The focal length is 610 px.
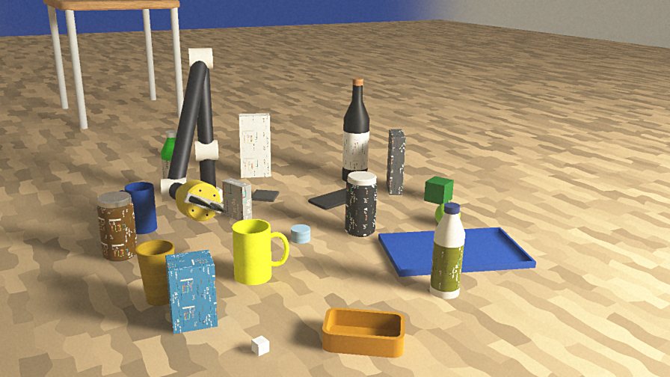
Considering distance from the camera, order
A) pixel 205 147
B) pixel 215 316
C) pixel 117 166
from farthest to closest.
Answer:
1. pixel 117 166
2. pixel 205 147
3. pixel 215 316

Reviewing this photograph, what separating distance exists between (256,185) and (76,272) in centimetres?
62.4

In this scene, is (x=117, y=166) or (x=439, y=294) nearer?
(x=439, y=294)

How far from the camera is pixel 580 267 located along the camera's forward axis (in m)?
1.325

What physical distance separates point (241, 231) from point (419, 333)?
0.418 meters

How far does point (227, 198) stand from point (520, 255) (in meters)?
0.711

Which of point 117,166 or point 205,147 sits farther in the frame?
point 117,166

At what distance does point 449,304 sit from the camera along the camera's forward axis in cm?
116.8

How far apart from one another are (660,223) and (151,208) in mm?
1268

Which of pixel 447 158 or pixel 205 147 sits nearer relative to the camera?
pixel 205 147

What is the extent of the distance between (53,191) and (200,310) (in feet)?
2.821

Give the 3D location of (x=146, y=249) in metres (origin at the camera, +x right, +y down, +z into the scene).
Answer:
(-0.354, 0.114, 1.150)

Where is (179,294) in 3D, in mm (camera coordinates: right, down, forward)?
(-264, 179, 1036)

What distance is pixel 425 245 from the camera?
1404 mm

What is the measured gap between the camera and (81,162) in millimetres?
1933

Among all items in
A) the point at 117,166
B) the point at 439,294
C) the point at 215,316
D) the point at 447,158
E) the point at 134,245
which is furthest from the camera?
the point at 447,158

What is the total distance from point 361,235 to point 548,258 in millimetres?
422

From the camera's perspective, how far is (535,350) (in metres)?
1.034

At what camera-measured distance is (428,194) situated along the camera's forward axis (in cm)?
166.4

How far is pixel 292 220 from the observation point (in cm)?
153.5

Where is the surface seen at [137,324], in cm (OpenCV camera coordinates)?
(-34.9, 24.0, 108.5)

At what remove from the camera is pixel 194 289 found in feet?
3.420

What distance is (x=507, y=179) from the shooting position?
1.858 metres
